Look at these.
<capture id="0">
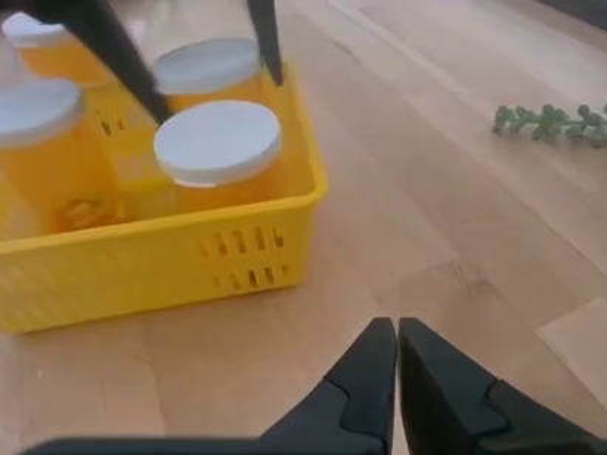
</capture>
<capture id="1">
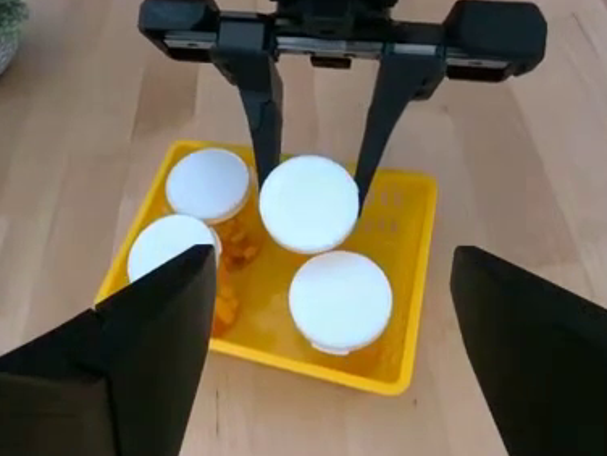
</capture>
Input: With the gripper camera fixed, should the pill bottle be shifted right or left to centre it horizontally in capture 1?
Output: Right.
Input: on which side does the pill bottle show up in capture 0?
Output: Left.
